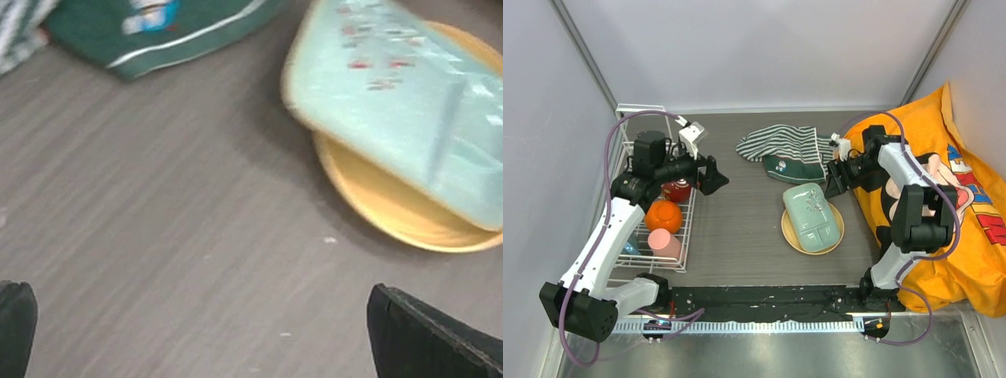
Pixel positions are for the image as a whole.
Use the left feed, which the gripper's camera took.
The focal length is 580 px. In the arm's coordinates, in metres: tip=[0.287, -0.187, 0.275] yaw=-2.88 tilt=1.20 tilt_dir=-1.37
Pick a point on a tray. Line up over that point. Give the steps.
Tray: pixel (419, 117)
Spot straight below the gripper: (138, 371)
Offset right in the picture ≈ 0.210 m
Offset up in the picture ≈ 0.192 m
Picture right, in the arm's axes = (cos(yaw), sin(yaw)) = (cos(-2.88), sin(-2.88)) = (-0.966, -0.259)
Picture up, in the arm's axes = (-sin(yaw), cos(yaw)) = (0.259, -0.966)
Move = offset right × picture right + offset up × picture up = 0.210 × (-0.966, -0.259) + 0.192 × (0.259, -0.966) = (-0.153, -0.240) m
New position = tip + move = (0.287, -0.187) + (-0.153, -0.240) = (0.134, -0.427) m
Distance to move = √((-0.153)² + (-0.240)²) = 0.285 m
Already lined up (within 0.02 m)? 0.285 ≥ 0.02, so no
